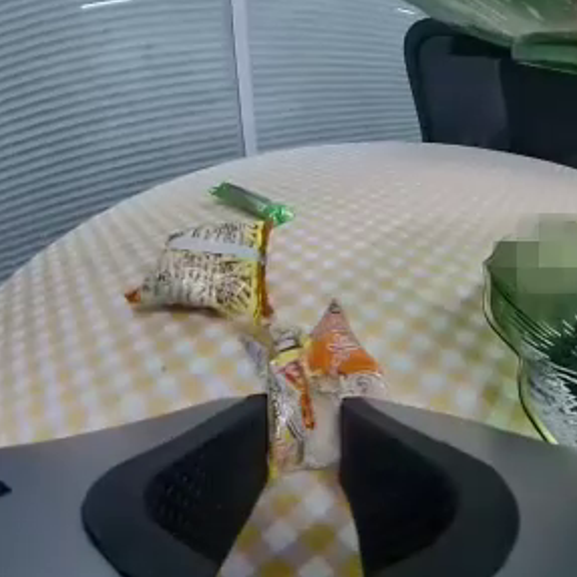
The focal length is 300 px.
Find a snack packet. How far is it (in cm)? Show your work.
Pixel: (210, 264)
Edges: (151, 272), (264, 272)
Apparent span = 264 - 151 = 113 px
Physical span ≈ 7.6 cm
Depth = focal length × physical span / apparent span = 300 × 7.6 / 113 = 20.2 cm
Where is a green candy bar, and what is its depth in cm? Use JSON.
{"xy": [236, 198], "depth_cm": 34.5}
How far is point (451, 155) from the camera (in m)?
0.53
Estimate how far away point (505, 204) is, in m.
0.34
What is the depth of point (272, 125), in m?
0.75
